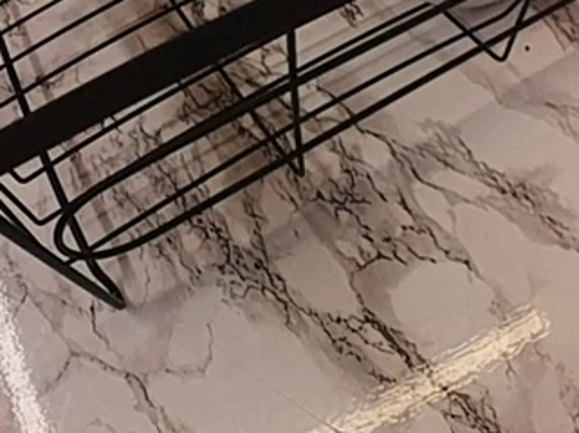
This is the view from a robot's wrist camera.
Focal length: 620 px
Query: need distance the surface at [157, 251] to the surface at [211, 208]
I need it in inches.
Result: About 1.3 in
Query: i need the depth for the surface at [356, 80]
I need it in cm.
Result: About 31.9 cm
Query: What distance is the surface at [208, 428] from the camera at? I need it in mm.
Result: About 257 mm
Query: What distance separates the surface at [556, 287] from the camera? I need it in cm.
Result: About 26.6 cm
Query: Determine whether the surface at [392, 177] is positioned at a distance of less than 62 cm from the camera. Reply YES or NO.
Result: YES
